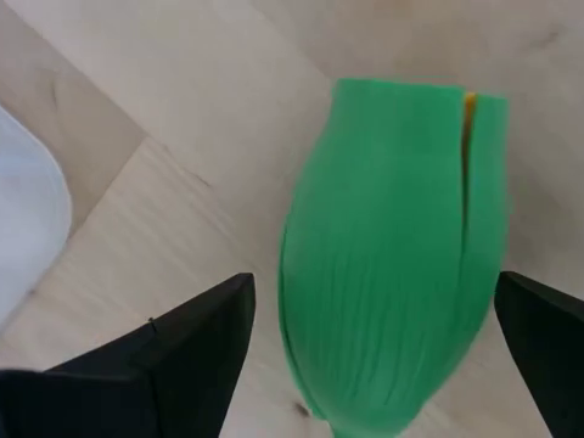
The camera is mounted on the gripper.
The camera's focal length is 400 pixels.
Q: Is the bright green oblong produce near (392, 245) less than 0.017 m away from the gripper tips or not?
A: no
